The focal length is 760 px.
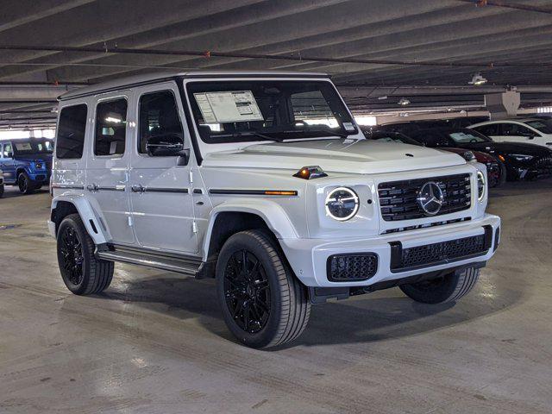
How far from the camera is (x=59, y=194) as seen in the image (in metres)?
7.94

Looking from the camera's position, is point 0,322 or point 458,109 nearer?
point 0,322

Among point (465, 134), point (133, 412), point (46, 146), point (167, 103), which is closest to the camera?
point (133, 412)

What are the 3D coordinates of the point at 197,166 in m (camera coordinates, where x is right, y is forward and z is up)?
(-0.62, 5.95, 0.32)

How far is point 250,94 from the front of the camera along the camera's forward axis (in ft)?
21.3

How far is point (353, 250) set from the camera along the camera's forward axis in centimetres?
495

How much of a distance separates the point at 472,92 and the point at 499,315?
35.8m

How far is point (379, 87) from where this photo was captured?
34188mm

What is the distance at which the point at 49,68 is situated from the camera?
2102 cm

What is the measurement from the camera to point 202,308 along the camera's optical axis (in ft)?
22.7

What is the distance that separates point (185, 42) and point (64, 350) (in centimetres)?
1435

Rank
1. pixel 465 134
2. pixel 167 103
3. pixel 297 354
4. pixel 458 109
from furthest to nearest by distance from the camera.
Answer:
pixel 458 109 > pixel 465 134 > pixel 167 103 > pixel 297 354

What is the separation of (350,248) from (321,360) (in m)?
0.84

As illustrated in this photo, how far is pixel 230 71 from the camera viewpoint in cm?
653

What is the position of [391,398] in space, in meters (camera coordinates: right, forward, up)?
(0.67, 4.42, -1.11)

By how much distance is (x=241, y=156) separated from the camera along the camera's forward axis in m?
5.73

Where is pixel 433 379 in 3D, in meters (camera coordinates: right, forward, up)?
(0.97, 4.71, -1.07)

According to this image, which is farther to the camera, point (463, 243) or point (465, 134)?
point (465, 134)

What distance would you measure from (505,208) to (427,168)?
8.53 meters

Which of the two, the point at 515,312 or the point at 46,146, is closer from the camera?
the point at 515,312

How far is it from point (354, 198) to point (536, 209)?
353 inches

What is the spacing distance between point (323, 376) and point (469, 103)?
5020cm

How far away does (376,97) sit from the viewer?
37.3m
